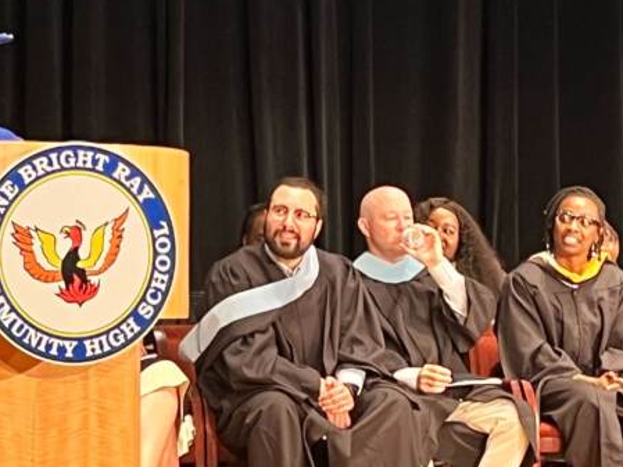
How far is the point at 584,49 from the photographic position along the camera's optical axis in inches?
336

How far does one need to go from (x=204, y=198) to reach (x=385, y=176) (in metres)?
0.87

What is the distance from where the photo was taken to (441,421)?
19.7ft

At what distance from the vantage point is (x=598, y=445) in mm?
6022

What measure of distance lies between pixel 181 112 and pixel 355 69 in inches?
34.4

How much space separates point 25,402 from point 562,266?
3.11m

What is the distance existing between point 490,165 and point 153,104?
5.19 feet

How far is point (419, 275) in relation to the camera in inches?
244

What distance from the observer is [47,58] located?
290 inches

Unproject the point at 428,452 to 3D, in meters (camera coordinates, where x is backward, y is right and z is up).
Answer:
(-5.80, 0.35, -0.67)

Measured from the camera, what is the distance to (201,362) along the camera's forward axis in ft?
19.0

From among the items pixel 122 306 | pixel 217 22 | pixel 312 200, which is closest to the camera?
pixel 122 306

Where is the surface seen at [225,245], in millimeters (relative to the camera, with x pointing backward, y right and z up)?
(-7799, -351, -51)

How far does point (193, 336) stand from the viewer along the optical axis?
5842mm

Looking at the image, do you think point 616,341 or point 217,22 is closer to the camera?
point 616,341

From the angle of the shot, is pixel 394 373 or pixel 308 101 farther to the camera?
pixel 308 101

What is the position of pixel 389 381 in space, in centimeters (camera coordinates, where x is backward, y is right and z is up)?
(-589, 24, -46)

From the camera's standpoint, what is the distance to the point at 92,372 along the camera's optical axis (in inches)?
148

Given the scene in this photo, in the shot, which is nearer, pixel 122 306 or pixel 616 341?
pixel 122 306

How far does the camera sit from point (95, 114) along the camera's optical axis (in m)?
7.46

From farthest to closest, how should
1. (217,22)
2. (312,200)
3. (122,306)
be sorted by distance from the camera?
(217,22)
(312,200)
(122,306)

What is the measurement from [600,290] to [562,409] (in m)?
0.59

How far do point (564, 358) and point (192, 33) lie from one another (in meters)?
2.30
